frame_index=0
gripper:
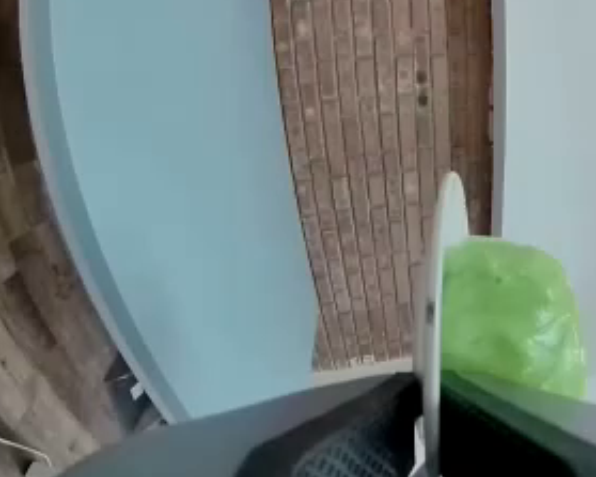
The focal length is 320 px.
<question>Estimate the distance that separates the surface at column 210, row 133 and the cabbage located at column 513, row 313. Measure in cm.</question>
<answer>roughly 52.8 centimeters</answer>
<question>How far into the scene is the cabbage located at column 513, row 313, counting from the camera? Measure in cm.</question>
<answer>roughly 8.9 centimeters</answer>
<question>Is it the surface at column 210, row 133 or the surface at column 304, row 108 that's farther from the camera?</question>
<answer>the surface at column 304, row 108</answer>
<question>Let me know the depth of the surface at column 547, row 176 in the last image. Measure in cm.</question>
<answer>roughly 75.7 centimeters</answer>
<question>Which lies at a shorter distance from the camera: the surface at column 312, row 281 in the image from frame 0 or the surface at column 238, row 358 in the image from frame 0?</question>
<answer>the surface at column 238, row 358 in the image from frame 0</answer>
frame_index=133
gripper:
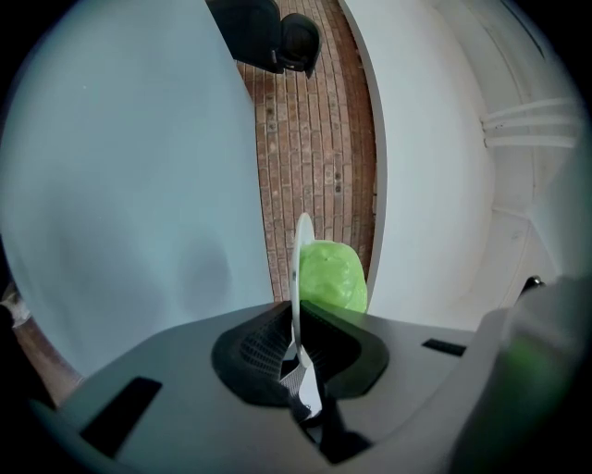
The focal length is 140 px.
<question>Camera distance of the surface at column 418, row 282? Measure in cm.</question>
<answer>roughly 79.3 centimeters</answer>
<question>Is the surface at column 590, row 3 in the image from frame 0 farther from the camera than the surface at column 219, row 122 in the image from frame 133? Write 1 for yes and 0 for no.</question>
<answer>1</answer>
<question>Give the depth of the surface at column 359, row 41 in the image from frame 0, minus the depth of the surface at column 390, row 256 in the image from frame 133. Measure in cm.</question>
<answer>11.9 centimeters</answer>
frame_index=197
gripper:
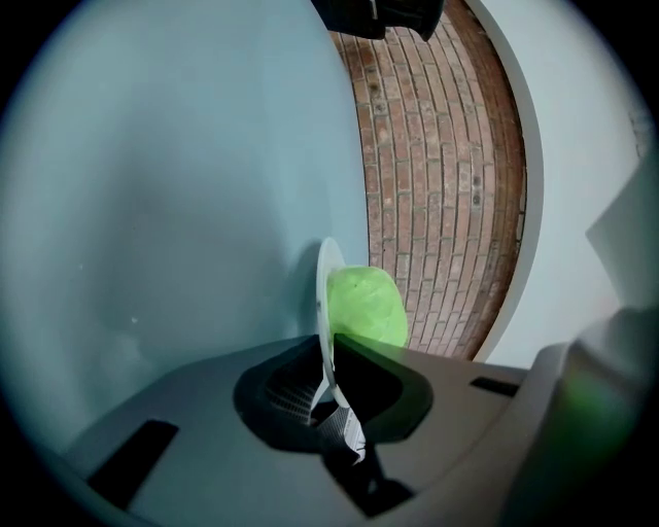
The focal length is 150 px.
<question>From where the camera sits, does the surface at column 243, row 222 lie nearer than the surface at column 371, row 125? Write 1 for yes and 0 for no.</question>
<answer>1</answer>
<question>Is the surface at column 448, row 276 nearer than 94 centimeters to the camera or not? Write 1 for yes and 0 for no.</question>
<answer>1</answer>
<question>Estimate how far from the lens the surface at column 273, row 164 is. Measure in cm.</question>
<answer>roughly 9.5 centimeters</answer>
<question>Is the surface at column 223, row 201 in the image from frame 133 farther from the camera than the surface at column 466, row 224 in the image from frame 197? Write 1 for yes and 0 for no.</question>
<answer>0</answer>
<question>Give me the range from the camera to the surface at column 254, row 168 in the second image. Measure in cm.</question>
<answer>roughly 62.2 centimeters</answer>
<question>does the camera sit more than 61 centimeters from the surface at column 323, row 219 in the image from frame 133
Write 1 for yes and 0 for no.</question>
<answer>1</answer>
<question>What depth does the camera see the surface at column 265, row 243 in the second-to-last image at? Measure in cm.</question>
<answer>roughly 79.8 centimeters</answer>
